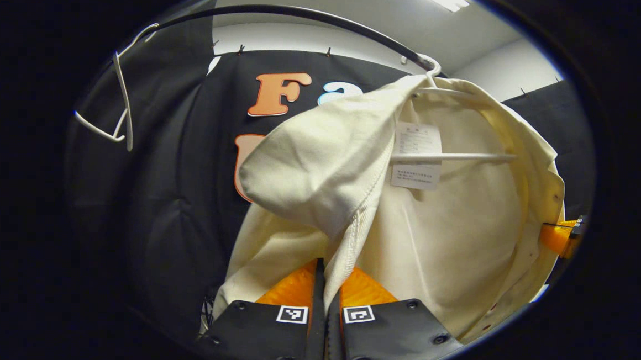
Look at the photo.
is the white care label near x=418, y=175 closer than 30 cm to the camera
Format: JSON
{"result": true}

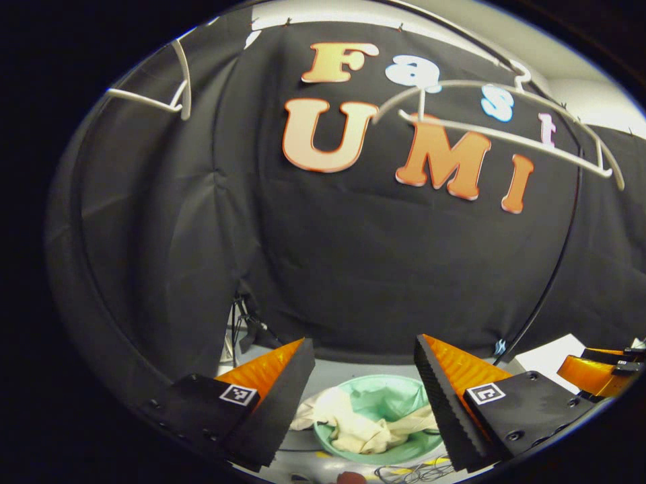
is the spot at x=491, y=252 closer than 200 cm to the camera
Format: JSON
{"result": true}

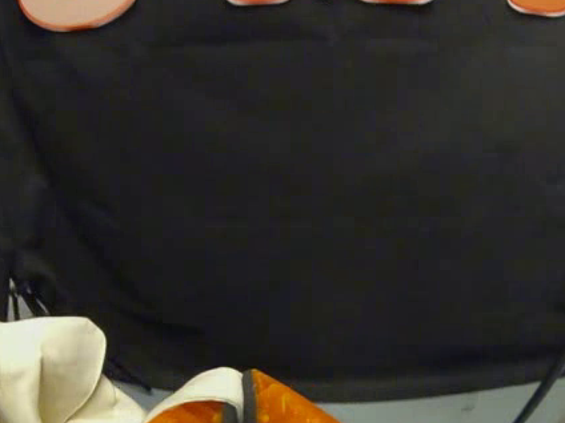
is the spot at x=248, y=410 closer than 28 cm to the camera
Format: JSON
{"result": true}

